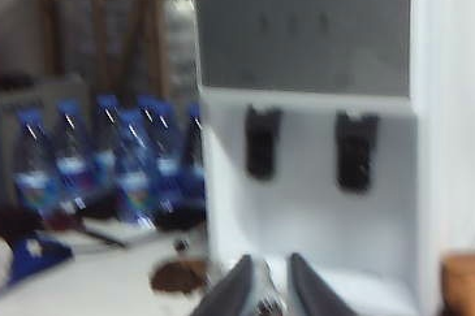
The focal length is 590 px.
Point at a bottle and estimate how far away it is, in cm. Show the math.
Position in the image: (37, 184)
Endpoints: (20, 111), (45, 214)
Apparent size = sqrt((45 - 20)**2 + (214 - 111)**2) = 106 px
Actual size ~ 16.4 cm
Distance = focal length * actual size / apparent size = 590 * 16.4 / 106 = 91.3 cm
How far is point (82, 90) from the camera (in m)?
2.27
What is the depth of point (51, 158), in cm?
92.6
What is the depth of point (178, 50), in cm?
240.5
